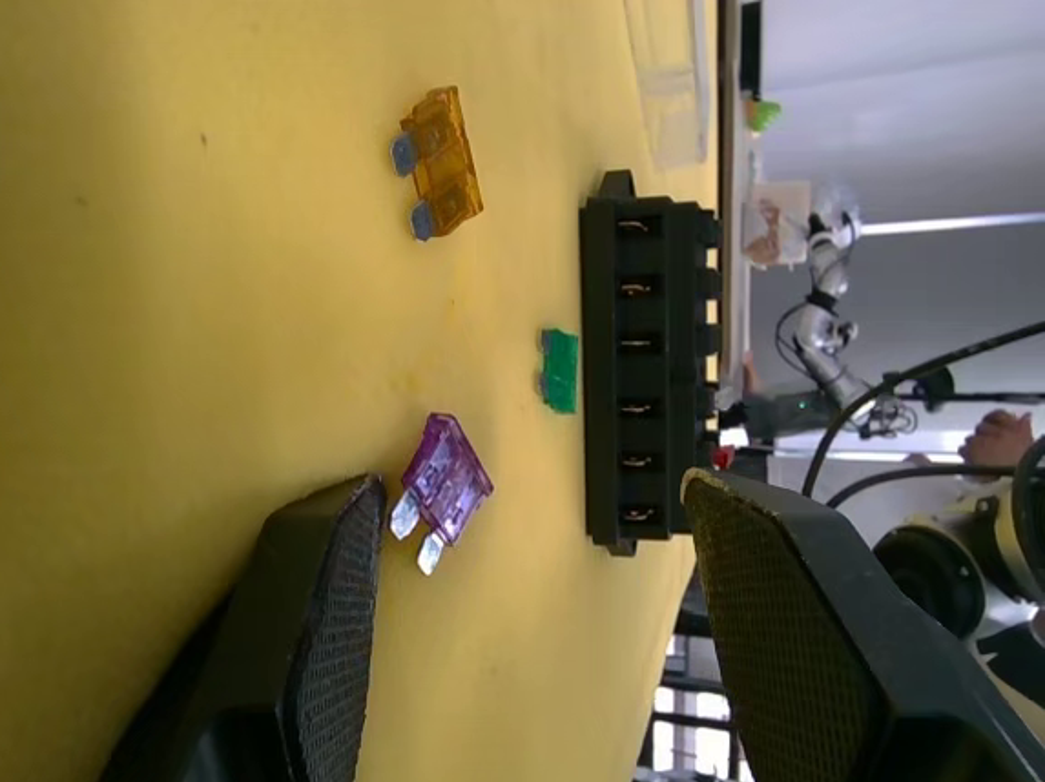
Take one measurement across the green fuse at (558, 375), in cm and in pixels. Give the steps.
Real span: about 1.8 cm
Endpoints: (558, 330), (558, 411)
Span in pixels = 411 - 330 = 81 px
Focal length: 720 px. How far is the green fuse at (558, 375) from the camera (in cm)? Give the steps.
Distance = focal length * real span / span in pixels = 720 * 1.8 / 81 = 16.0 cm
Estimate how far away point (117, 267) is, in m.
0.062
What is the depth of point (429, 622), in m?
0.110
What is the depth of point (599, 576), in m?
0.212
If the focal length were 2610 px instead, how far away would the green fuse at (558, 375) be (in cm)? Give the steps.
Distance = focal length * real span / span in pixels = 2610 * 1.8 / 81 = 58.0 cm
